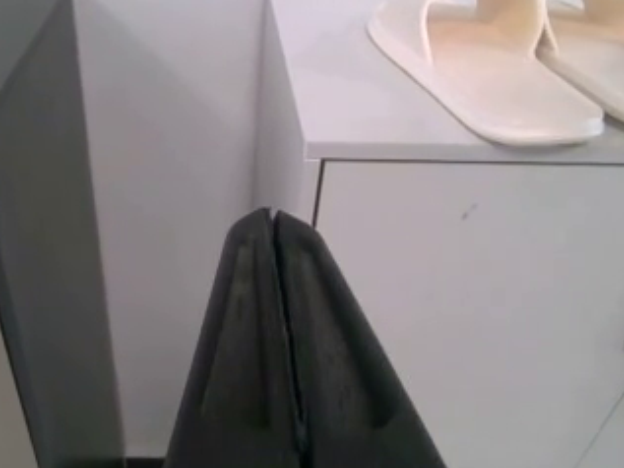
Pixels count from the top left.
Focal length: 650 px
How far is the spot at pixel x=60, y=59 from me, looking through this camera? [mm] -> 520 millimetres.
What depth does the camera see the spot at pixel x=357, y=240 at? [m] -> 0.435 metres.
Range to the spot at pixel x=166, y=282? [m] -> 0.747 metres.
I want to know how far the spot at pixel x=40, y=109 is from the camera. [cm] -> 46.1 centimetres.
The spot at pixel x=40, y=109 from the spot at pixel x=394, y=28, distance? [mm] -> 266 millimetres.
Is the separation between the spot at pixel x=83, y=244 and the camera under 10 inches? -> Nope.
